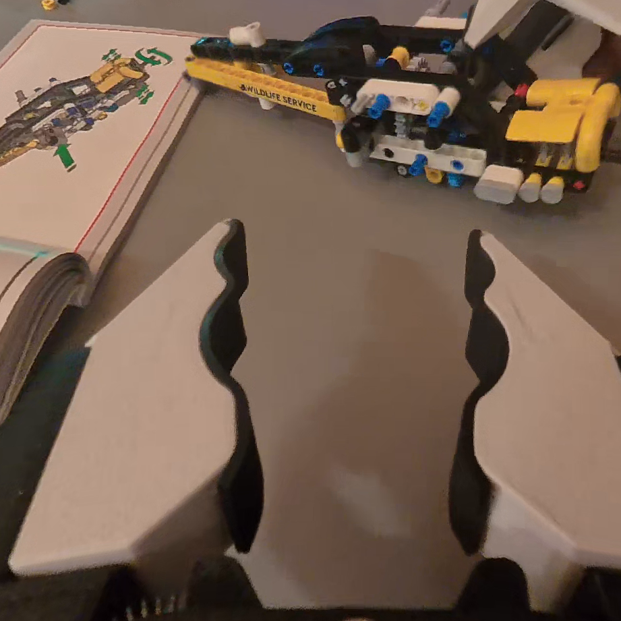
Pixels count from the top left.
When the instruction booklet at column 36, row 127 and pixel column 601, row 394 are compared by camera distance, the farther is the instruction booklet at column 36, row 127.
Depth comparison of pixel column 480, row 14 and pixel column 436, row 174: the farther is pixel column 436, row 174.
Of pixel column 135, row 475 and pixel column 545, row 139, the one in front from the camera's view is pixel column 135, row 475.
